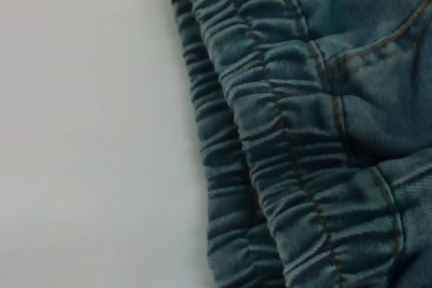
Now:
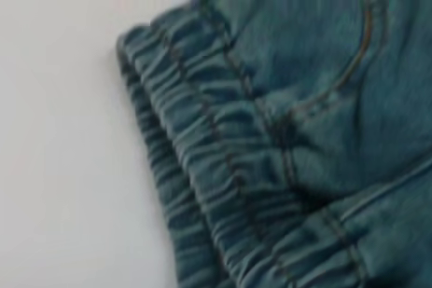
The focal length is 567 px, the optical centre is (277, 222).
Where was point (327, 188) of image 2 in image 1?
[376, 140]
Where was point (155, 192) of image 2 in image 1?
[194, 127]
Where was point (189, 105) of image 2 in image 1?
[240, 40]
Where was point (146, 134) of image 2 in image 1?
[191, 66]
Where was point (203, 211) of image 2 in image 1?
[244, 148]
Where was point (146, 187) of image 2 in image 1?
[186, 123]
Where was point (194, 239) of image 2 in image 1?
[230, 178]
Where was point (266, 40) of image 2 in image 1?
out of view
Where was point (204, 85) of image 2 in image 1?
[258, 20]
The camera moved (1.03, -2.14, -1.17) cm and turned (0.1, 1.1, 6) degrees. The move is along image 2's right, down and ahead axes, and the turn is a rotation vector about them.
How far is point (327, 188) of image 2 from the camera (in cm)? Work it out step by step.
In image 1: (376, 140)
Lens distortion: small
Corrected for the turn = (376, 140) rotated by (-0.1, -1.1, -6) degrees = (356, 132)
Shift in y = 132 - 188 = -56 px
Pixels from centre = 132 - 222 = -90 px
Depth = (focal length × move down - pixels from centre × move ahead) / shift = (567 × (-2.14) - (-90) × (-1.17)) / (-56) = (-1213.38 - 105.3) / (-56) = -1318.68 / (-56) = 23.5 cm
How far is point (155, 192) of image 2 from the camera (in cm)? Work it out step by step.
In image 1: (194, 127)
Lens distortion: small
Corrected for the turn = (194, 127) rotated by (-0.1, -1.1, -6) degrees = (173, 138)
Shift in y = 138 - 192 = -54 px
Pixels from centre = 138 - 222 = -84 px
Depth = (focal length × move down - pixels from centre × move ahead) / shift = (567 × (-2.14) - (-84) × (-1.17)) / (-54) = (-1213.38 - 98.28) / (-54) = -1311.66 / (-54) = 24.3 cm
